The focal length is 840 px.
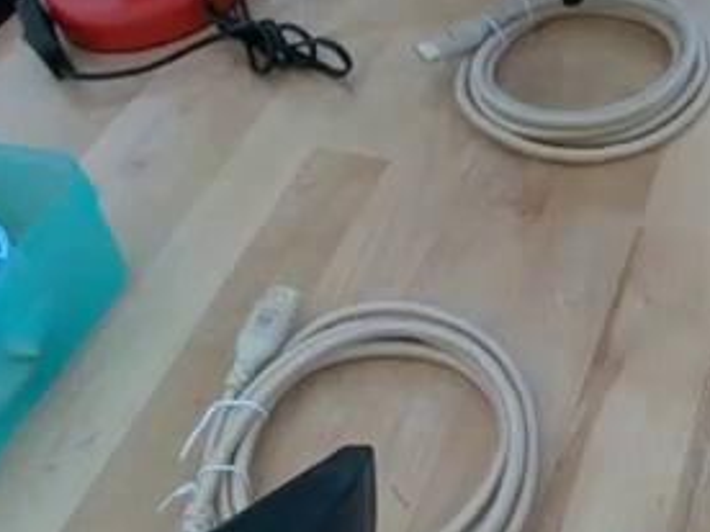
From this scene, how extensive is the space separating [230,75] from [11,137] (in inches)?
5.56

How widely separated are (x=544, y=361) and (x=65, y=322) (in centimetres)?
22.7

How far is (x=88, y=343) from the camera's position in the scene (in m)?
0.43

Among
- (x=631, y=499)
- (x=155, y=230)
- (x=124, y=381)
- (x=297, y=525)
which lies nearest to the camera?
(x=297, y=525)

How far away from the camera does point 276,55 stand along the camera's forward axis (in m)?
0.53

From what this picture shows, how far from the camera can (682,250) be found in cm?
36.6

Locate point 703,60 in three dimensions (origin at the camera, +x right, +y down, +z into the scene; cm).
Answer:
(18.8, -11.2, 43.3)

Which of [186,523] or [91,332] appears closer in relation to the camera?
[186,523]

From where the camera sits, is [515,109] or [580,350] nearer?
[580,350]

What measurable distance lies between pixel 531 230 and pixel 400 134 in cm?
10.8

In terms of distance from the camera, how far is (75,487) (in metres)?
0.37

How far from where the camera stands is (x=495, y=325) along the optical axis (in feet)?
1.21

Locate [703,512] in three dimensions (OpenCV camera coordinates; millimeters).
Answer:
(128, 91, 286)

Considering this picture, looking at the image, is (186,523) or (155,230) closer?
(186,523)

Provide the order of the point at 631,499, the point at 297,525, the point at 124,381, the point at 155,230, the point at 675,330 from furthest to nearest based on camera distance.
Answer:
the point at 155,230, the point at 124,381, the point at 675,330, the point at 631,499, the point at 297,525

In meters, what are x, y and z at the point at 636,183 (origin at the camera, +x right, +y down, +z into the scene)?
(0.140, -0.041, 0.401)

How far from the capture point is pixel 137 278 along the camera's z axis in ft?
1.47

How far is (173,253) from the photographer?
455 millimetres

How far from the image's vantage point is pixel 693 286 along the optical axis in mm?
352

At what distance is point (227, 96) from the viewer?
535mm

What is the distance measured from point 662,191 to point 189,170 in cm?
26.3

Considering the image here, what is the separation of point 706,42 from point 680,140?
2.77 inches

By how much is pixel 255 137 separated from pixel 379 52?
0.313ft
